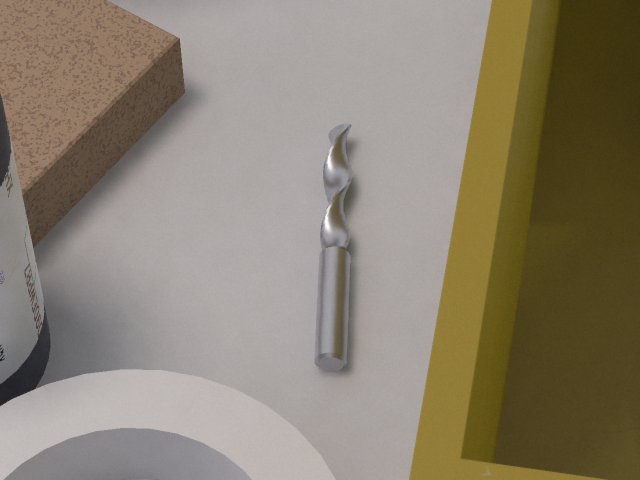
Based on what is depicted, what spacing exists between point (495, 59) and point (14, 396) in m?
0.25

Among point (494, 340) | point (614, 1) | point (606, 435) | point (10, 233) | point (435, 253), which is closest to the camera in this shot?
point (494, 340)

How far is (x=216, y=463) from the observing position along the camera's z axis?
503 millimetres

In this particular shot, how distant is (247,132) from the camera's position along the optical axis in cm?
59.1

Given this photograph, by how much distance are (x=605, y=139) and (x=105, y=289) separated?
0.15 meters

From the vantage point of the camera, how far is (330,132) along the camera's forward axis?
1.920ft

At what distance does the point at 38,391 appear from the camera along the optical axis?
0.51 m

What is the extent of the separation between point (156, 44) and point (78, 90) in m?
0.03

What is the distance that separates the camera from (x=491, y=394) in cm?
39.2

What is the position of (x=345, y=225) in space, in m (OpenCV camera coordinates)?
(0.007, -0.004, 0.564)

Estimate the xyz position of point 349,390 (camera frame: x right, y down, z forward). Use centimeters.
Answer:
(0.8, 3.9, 53.7)

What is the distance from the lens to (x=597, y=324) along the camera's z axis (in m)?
0.55

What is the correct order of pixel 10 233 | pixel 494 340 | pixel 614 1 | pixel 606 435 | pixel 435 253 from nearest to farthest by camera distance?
pixel 494 340 → pixel 10 233 → pixel 606 435 → pixel 435 253 → pixel 614 1

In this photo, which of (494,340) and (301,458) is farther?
(301,458)

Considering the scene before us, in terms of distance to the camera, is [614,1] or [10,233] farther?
[614,1]

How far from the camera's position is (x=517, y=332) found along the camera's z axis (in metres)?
0.54

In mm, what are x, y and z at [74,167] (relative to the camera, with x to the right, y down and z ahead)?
(-67, -20, 564)

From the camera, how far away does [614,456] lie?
1.706 ft

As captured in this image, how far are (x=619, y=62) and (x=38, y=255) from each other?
0.583ft

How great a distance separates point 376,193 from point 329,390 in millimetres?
67

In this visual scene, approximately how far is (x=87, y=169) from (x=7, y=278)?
0.08 metres

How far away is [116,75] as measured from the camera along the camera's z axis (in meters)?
0.57
